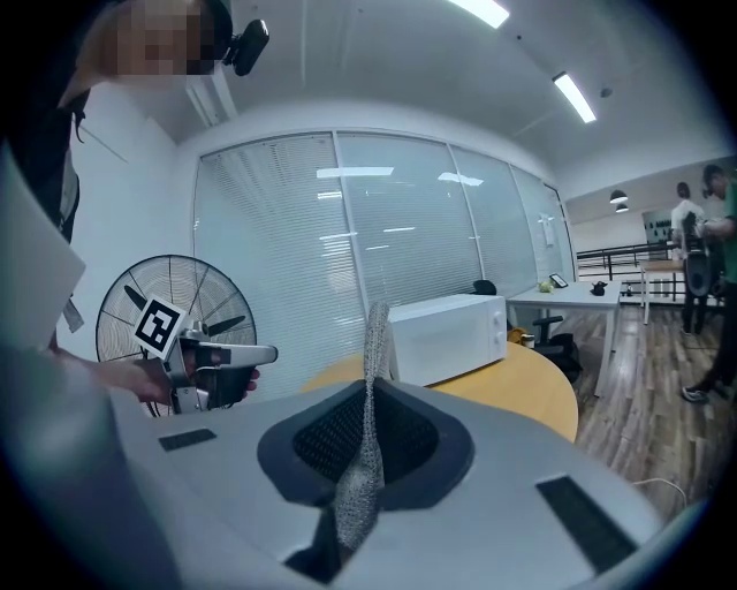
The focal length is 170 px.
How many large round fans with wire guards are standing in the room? There is one large round fan.
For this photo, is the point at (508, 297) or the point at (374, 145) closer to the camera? the point at (374, 145)
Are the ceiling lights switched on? Yes
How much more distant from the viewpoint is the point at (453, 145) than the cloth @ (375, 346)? 4.1 feet
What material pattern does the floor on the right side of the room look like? Wood
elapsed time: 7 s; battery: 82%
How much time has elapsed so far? 7 seconds
